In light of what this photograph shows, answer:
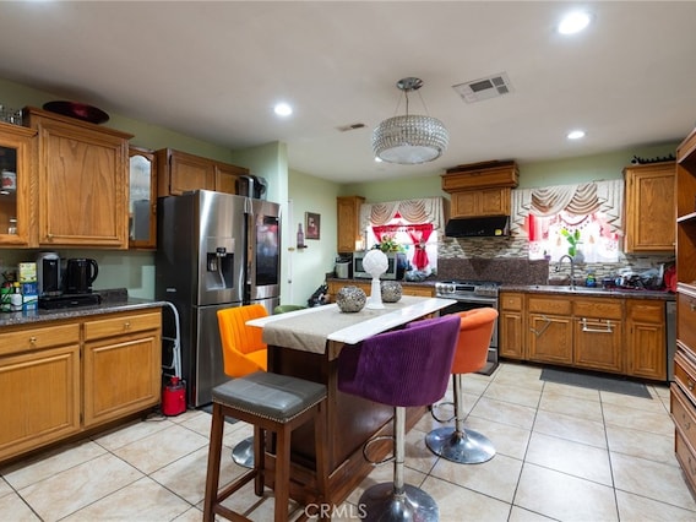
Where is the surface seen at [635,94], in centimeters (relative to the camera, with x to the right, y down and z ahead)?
(223, -129, 270)

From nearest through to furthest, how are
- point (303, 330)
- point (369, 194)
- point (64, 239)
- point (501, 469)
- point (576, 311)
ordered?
point (303, 330)
point (501, 469)
point (64, 239)
point (576, 311)
point (369, 194)

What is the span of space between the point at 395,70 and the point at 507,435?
271 centimetres

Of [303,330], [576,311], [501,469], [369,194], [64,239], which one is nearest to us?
[303,330]

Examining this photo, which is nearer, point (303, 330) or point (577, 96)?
point (303, 330)

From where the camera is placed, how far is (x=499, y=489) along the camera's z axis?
1.96 meters

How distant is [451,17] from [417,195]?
376 centimetres

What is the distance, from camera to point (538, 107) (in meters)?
2.96

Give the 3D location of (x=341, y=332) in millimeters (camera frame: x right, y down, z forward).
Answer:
(-30, 334, 1641)

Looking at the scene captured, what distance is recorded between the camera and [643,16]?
1.82 meters

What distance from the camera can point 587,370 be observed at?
3.89 meters

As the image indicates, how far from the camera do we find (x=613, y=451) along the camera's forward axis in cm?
234

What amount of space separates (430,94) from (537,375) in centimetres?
313

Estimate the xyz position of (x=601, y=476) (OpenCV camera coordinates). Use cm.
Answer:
(151, 128, 208)

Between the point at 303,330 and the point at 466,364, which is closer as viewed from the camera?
the point at 303,330

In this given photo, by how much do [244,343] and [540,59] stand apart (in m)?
2.66

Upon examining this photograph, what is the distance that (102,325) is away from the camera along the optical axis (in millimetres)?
2516

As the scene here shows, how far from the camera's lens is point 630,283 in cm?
398

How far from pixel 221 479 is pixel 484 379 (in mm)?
2749

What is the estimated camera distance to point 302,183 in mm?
5324

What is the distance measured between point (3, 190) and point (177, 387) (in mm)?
1819

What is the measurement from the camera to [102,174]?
2.77 metres

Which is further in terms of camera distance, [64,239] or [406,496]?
[64,239]
